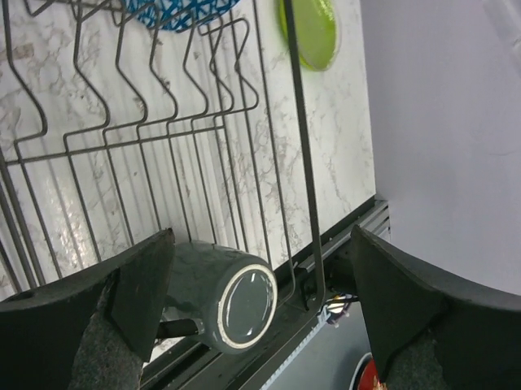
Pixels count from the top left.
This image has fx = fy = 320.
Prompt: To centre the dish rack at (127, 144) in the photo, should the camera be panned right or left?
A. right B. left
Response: B

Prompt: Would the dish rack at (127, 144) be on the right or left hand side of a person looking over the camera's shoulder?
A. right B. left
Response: B

